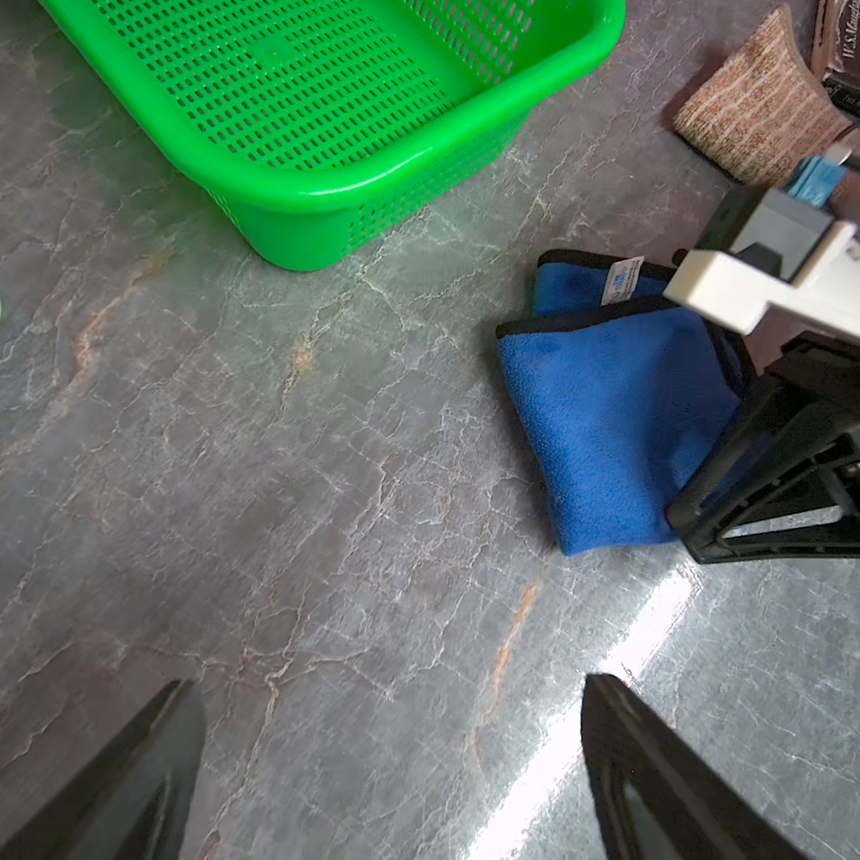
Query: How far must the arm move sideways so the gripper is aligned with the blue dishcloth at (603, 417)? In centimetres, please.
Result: Close to 11.6 centimetres to the right.
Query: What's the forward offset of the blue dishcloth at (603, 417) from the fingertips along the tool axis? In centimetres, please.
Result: I'd say 17.7 centimetres.
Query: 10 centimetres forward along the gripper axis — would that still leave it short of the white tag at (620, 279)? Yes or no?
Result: yes
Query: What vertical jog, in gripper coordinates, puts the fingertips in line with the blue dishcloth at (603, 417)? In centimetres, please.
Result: You'd move 2.8 centimetres down.
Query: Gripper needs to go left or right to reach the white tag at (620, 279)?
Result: Right, judging by the image.
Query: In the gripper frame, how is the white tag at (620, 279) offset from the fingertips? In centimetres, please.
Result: Move the gripper 14.0 centimetres to the right, 3.0 centimetres up and 24.0 centimetres forward.
